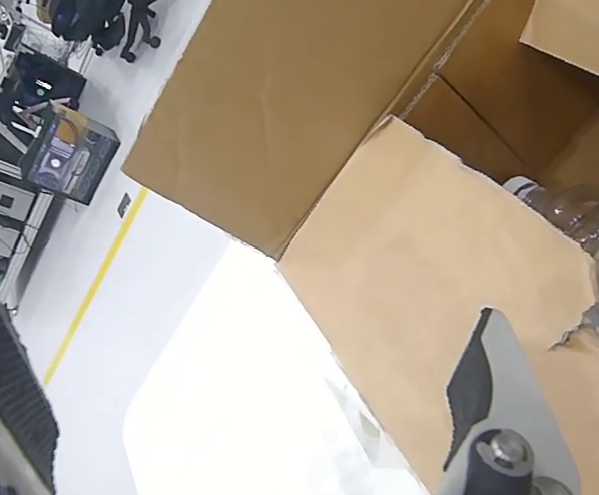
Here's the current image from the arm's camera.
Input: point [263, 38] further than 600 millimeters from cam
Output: no
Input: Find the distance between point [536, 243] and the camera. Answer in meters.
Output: Approximately 0.212 meters.
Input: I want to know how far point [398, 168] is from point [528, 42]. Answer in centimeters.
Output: 11.2 centimeters
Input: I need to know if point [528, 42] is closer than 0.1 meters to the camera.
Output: no
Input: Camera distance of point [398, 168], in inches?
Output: 10.9 inches, roughly.
